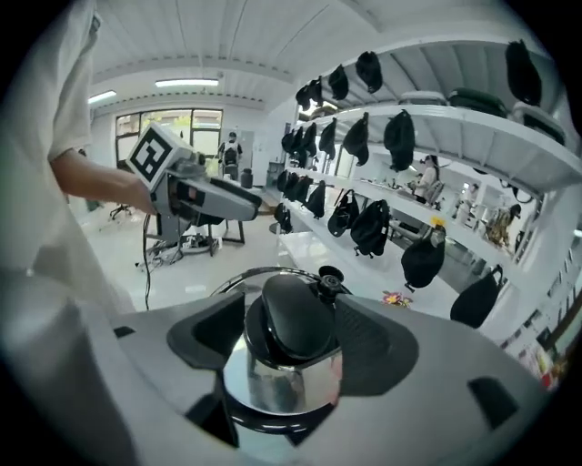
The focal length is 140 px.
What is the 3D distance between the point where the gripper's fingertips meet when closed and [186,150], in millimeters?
207

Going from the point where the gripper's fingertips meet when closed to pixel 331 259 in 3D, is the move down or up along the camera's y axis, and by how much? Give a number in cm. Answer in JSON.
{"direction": "down", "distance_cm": 28.7}

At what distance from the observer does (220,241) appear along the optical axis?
171.6 cm

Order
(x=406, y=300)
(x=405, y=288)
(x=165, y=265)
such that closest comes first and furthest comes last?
(x=406, y=300)
(x=405, y=288)
(x=165, y=265)

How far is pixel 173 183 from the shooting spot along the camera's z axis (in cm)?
13.5

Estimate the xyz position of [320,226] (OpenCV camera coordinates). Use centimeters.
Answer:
(23.4, -2.3, 100.2)

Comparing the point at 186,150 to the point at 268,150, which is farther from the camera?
the point at 268,150

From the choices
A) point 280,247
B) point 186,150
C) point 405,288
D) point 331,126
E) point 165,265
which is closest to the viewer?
point 186,150

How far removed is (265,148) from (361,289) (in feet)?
14.99

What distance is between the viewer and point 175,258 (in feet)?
4.13

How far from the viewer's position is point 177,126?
277.9 centimetres

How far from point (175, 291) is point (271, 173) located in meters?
4.13

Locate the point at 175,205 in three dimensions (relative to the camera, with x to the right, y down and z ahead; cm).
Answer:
(-15.1, -3.2, 15.1)

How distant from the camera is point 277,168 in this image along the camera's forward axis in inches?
171.82

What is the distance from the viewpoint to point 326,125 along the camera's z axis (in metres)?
0.82

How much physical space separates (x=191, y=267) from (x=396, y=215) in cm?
223.7

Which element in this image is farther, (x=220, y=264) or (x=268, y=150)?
(x=268, y=150)

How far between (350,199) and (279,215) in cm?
96.0

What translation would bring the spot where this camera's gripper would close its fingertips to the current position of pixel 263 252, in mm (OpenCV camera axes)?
(-320, 243, 1610)

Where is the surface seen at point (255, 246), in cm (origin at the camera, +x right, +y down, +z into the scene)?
(-45.5, 22.7, 180.7)

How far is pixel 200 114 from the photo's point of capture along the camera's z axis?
2909 millimetres

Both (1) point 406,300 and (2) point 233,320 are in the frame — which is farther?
(1) point 406,300

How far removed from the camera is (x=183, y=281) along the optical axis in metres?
1.07

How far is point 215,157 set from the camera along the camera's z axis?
3.67 metres

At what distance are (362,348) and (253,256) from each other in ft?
5.43

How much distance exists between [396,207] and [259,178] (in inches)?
168.40

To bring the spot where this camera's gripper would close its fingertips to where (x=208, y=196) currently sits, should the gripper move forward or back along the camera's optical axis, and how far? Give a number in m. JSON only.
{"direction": "forward", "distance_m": 0.041}
